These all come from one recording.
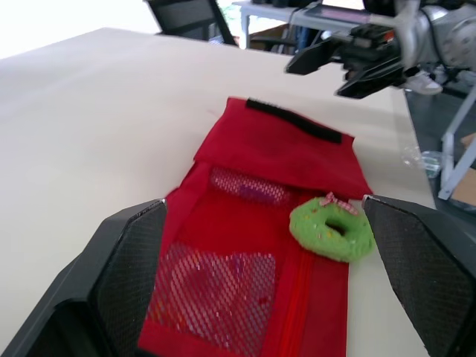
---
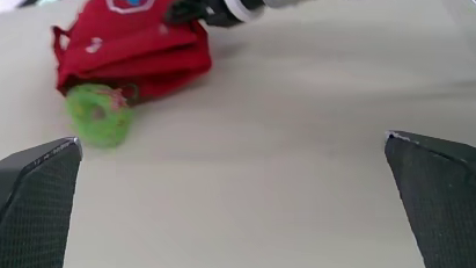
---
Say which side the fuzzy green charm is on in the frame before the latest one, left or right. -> Right.
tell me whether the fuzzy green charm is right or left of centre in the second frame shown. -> Left.
